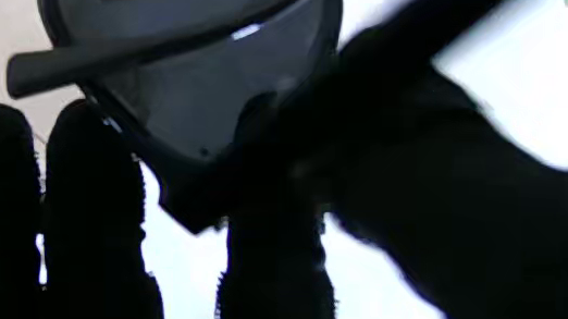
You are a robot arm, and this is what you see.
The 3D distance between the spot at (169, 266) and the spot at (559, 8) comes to 65.9 centimetres.
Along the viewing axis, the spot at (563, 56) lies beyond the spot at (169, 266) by 39.2 centimetres.
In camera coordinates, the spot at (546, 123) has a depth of 82.1 centimetres.
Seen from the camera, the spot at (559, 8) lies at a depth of 86.8 centimetres.
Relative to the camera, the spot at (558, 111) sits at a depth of 84.4 centimetres.
